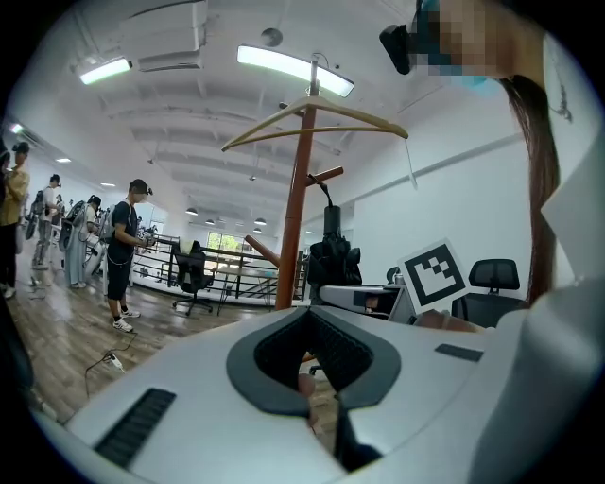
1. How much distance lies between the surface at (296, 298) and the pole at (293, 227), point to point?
Approximately 307.7 cm.
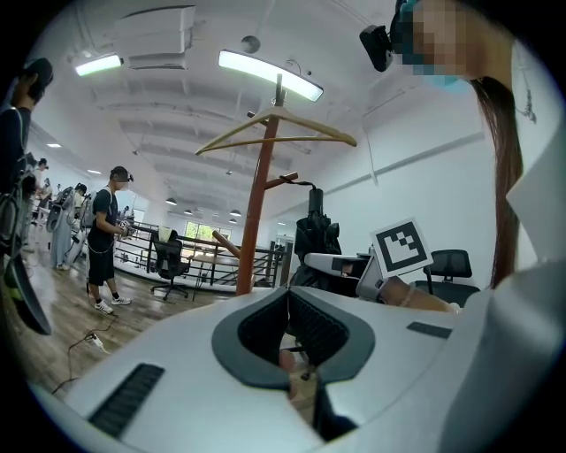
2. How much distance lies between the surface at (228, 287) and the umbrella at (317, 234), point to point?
Approximately 305.6 cm.
